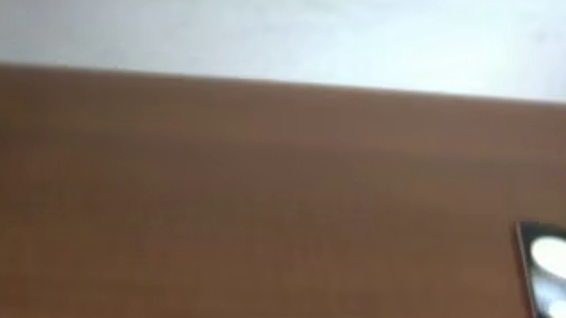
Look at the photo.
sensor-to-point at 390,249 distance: 57.2 centimetres
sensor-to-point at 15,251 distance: 51.1 centimetres
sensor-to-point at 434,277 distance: 55.0 centimetres
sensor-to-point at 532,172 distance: 71.1 centimetres
